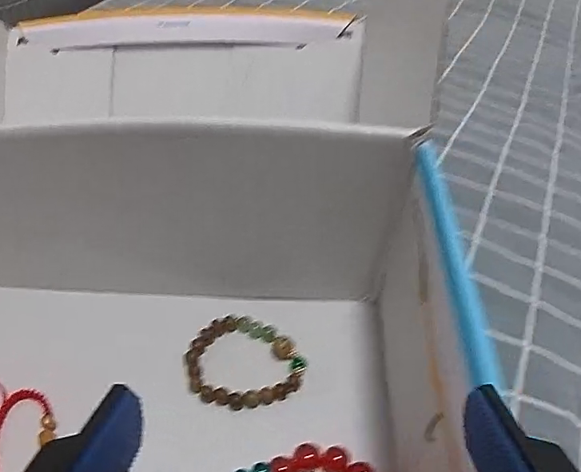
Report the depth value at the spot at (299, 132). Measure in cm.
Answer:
20.9 centimetres
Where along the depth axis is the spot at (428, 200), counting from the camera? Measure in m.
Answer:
0.188 metres
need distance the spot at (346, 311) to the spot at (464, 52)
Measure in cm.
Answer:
48.1 centimetres
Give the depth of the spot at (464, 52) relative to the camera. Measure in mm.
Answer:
607 millimetres
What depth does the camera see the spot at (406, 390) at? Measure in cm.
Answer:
20.9 centimetres
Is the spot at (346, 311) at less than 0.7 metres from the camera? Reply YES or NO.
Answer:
YES
